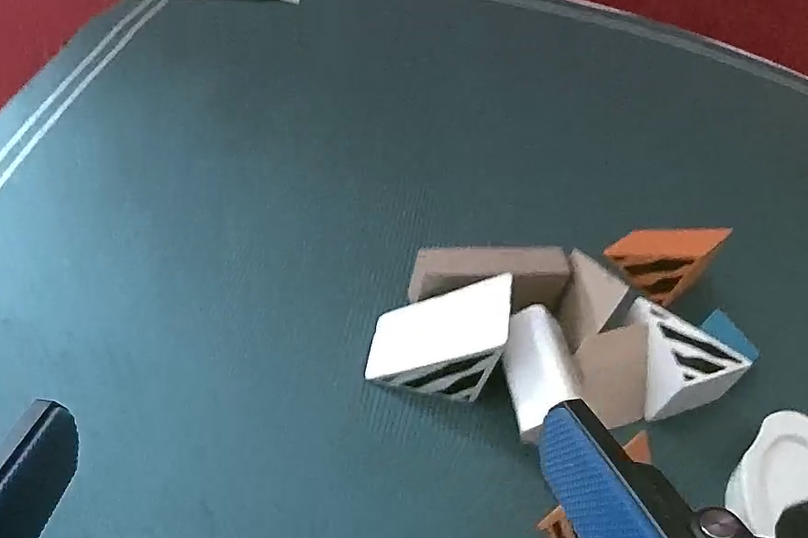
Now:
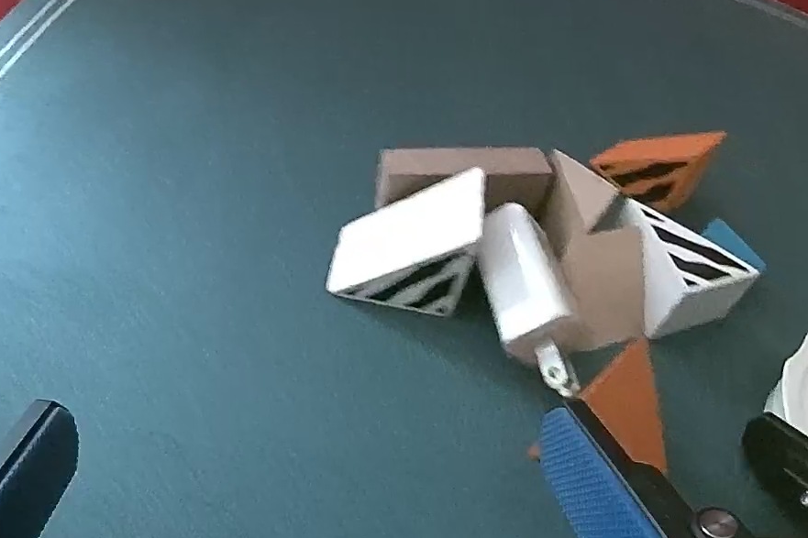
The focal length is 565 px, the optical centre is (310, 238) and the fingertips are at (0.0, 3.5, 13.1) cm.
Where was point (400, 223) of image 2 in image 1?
[433, 318]
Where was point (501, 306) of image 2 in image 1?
[520, 397]
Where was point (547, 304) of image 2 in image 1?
[560, 390]
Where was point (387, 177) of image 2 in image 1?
[422, 274]
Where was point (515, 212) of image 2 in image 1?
[538, 312]
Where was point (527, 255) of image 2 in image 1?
[545, 349]
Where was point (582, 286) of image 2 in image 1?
[592, 377]
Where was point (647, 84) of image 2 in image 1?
[657, 170]
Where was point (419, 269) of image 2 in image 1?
[450, 365]
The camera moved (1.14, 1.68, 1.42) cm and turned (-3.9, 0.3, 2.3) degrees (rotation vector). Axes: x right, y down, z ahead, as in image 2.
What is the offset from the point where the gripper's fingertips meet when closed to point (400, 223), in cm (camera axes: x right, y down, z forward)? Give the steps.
In image 1: (433, 318)
Lens distortion: small
Without the rotation = (433, 318) rotated by (3.9, -0.3, -2.3) degrees = (431, 274)
Disparity in y = 274 − 223 = 51 px
Pixels from centre = 274 − 238 = 36 px
Depth = (focal length × move down − pixels from centre × move ahead) ÷ disparity = (565 × 1.68 − 36 × 1.42) ÷ 51 = (949.2 − 51.12) ÷ 51 = 898.08 ÷ 51 = 17.6 cm
Right of the camera = (x − centre x) × depth ÷ focal length = (400 − 310) × 17.6 ÷ 565 = 2.8 cm
Down from the camera = (y − centre y) × depth ÷ focal length = (223 − 238) × 17.6 ÷ 565 = -0.5 cm
Offset = (right, down, depth) − fingertips = (2.8, -0.5, 17.6) − (0.0, 3.5, 13.1) = (2.8, -4.0, 4.5) cm
Between the fingers? no
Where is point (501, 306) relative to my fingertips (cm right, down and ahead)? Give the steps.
In image 1: (520, 397)
Lens distortion: too large to triangulate
Estimated depth ≈ 15.5 cm
Right of the camera ≈ 5.5 cm
Down from the camera ≈ 2.0 cm
Offset = (right, down, depth) − fingertips = (5.5, 2.0, 15.5) − (0.0, 3.5, 13.1) = (5.5, -1.5, 2.4) cm
Between the fingers? no
